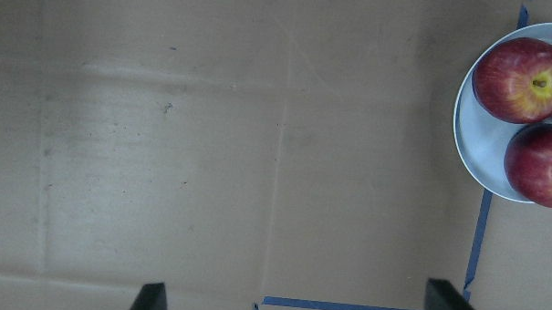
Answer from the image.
What advance is still needed to bring the fingertips level with the apple @ (512,77)? Report lengths in centimeters. Tell me briefly.
=> 22.6 centimeters ahead.
left or right to line up w/ the apple @ (512,77)? Tell me briefly.
=> Right, no doubt.
Up or down, going by the wrist camera, to point the end effector at the apple @ (512,77)? Tell me briefly.
=> Up, as the camera sees it.
